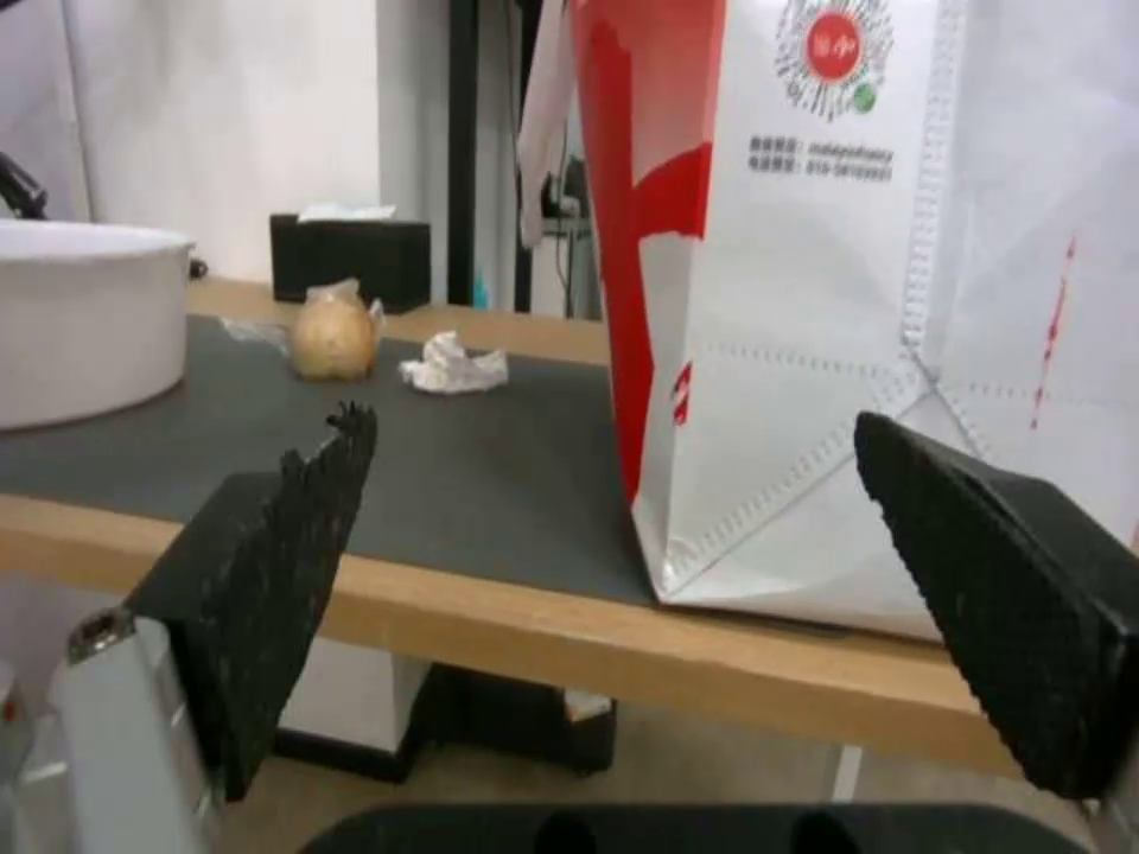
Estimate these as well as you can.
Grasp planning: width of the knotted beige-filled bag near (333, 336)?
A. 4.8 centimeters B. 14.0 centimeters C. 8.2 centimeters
C
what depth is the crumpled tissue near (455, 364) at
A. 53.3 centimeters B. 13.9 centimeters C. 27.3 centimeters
A
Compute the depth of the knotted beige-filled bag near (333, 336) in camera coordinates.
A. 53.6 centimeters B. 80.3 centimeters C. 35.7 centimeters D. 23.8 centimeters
A
